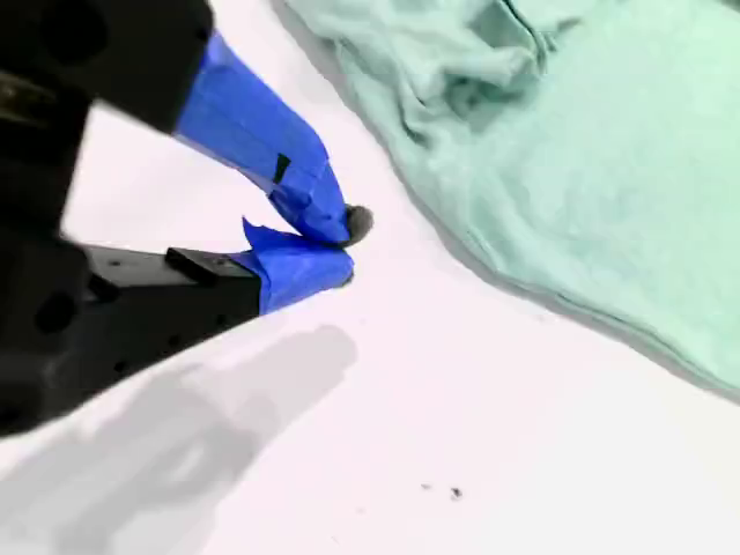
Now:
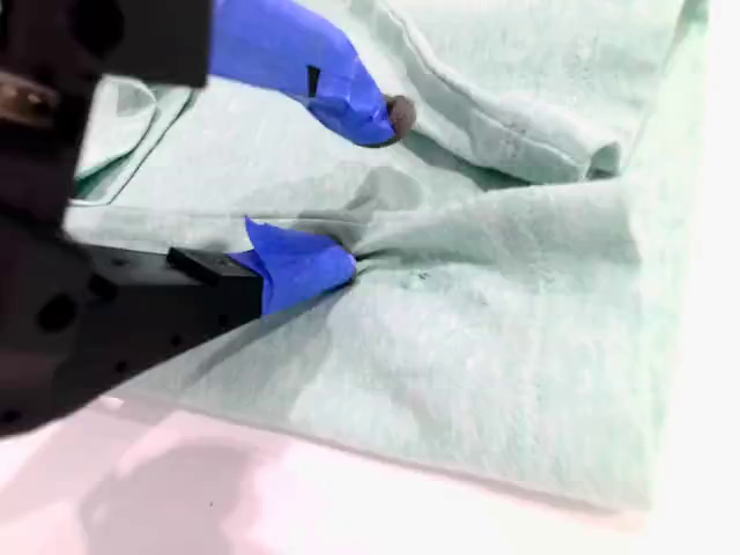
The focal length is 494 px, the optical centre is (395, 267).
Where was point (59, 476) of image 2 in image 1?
[398, 250]
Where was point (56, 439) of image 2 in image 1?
[391, 226]
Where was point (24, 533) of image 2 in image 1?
[370, 278]
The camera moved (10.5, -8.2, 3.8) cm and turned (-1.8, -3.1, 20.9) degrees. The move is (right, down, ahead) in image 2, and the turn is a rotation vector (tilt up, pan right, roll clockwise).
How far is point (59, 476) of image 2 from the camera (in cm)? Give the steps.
Same point in image 1: (398, 250)
Lens distortion: too large to triangulate
Depth ≈ 15.0 cm
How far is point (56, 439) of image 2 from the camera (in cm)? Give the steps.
Same point in image 1: (391, 226)
Lens distortion: too large to triangulate
Depth ≈ 15.7 cm
